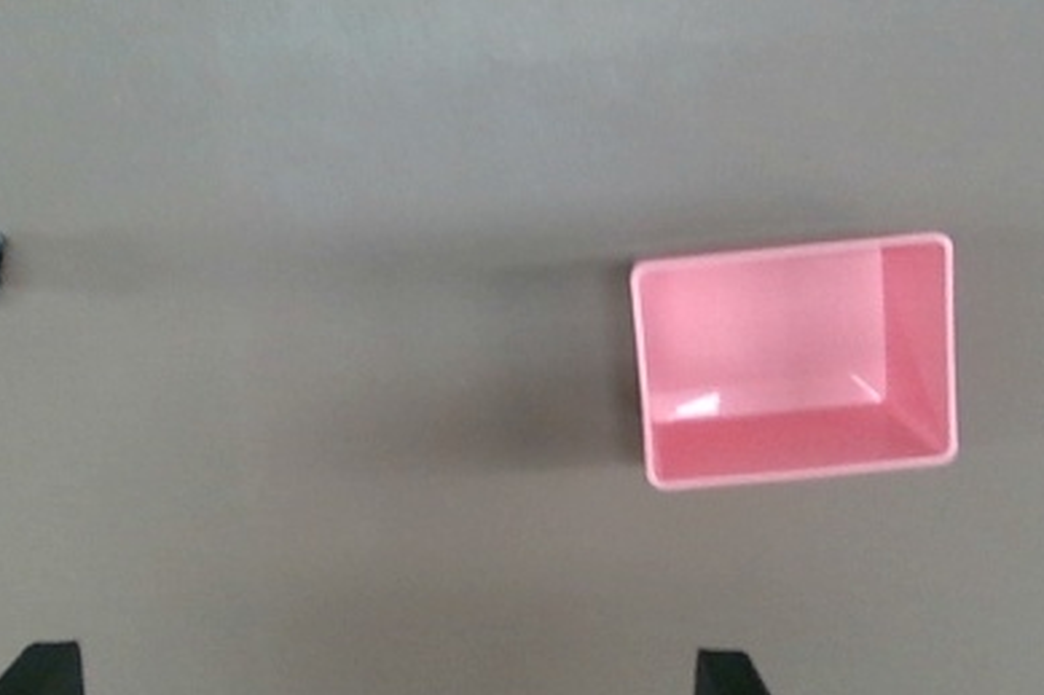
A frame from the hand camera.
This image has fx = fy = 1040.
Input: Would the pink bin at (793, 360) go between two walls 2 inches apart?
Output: No
